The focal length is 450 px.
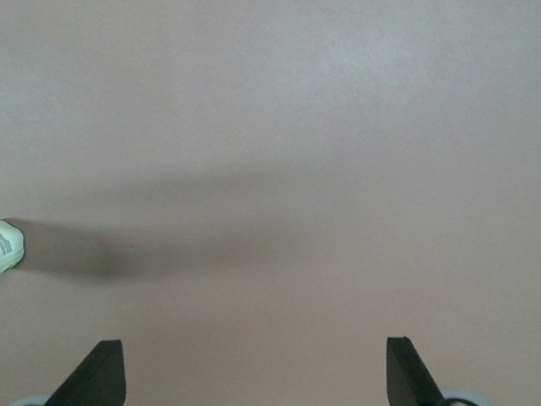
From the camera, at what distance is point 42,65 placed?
1.935 ft

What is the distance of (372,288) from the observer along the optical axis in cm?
64.0

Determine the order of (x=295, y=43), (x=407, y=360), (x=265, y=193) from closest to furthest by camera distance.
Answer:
(x=407, y=360), (x=295, y=43), (x=265, y=193)

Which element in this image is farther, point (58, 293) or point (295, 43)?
point (58, 293)

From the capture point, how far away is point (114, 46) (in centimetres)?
58.1

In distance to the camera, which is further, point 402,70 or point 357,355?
point 357,355

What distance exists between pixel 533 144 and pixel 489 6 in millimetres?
192

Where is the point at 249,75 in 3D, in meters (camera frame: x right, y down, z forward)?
(-0.027, -0.168, 0.582)

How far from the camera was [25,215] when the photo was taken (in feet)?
2.085

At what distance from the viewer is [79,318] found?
667 mm

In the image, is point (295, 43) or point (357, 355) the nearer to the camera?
point (295, 43)

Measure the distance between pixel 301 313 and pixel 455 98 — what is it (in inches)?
14.40

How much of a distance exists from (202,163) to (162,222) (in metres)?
0.102

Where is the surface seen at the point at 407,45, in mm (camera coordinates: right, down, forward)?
(178, -205, 564)

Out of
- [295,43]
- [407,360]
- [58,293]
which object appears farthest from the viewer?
[58,293]

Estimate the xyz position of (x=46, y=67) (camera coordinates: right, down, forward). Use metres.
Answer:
(-0.296, -0.180, 0.590)

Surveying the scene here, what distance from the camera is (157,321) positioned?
0.663m

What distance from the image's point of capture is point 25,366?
2.255ft

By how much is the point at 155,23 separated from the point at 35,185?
0.277 meters

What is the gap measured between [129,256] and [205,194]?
5.64 inches

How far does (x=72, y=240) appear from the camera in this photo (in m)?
0.641

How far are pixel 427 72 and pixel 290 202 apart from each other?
251mm

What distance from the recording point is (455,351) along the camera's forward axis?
2.154 ft
